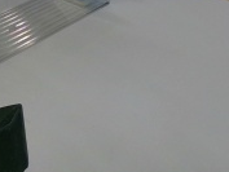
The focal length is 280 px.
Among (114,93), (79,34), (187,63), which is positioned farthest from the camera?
(79,34)

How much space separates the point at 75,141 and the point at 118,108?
0.047 meters

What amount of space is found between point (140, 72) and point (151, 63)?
1.9 centimetres

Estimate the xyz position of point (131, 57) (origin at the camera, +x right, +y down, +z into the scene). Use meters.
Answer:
(0.018, -0.029, 0.293)

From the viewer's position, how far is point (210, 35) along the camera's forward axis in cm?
31.4

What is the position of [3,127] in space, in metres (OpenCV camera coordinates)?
(-0.029, 0.011, 0.074)

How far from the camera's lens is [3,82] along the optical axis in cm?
27.7

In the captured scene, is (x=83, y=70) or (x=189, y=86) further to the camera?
(x=83, y=70)

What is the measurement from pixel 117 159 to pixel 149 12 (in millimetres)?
219

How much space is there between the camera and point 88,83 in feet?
0.878

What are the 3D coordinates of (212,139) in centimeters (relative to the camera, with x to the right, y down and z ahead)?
(7.5, 4.1, 21.0)

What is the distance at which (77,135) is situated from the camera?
0.223m

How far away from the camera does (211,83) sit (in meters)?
0.256

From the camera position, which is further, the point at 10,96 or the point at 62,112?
the point at 10,96

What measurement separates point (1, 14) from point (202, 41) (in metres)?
0.254

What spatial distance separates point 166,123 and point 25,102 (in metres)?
0.125

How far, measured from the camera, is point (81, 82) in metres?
0.269

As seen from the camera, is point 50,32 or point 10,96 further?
point 50,32

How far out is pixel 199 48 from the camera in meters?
0.297

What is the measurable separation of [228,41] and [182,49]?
0.052 metres

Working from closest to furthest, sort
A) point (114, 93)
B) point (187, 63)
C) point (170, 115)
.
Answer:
point (170, 115) < point (114, 93) < point (187, 63)

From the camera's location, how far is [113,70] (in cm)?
27.9

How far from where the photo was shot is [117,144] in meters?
0.213
